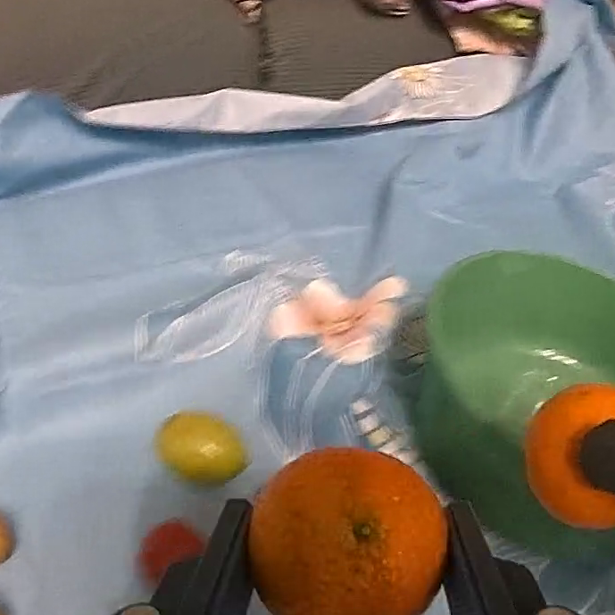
Query: Imagine someone sliding the green bowl located at (519, 328) over to the green fruit located at (197, 444). Right or left, in the image?
Result: left
Query: Destination is the red tomato located at (172, 542). Moving the green bowl located at (519, 328) there: closer to the camera or farther from the camera?
Result: closer
Query: To bring the red tomato located at (172, 542) to the green bowl located at (519, 328), should the robot move it toward the left or the right side of the image?
Result: right
Query: Based on the photo, is the green fruit located at (197, 444) too wide to grip with fingers that open to 3 cm? Write 1 for yes and 0 for no.
Result: 1
Query: In the wrist camera image, which vertical direction is the green fruit located at (197, 444) from the green bowl located at (519, 328)? Reply with down or up.
Result: down
Query: With the green fruit located at (197, 444) as the fixed target, is the red tomato located at (172, 542) moved down or up in the image?
Result: up
